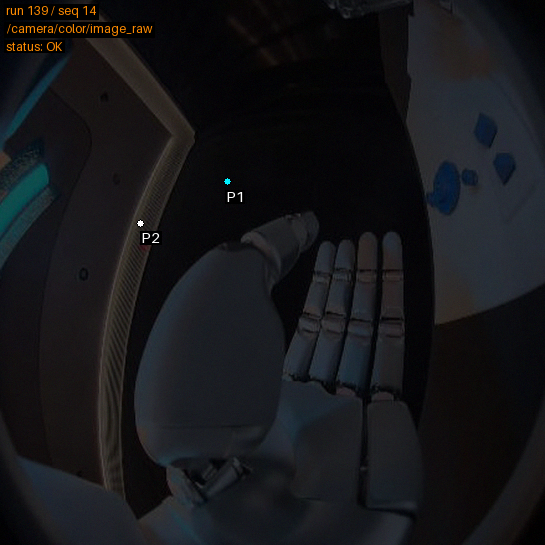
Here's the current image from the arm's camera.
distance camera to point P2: 112 cm
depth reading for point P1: 97 cm
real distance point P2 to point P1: 84 cm
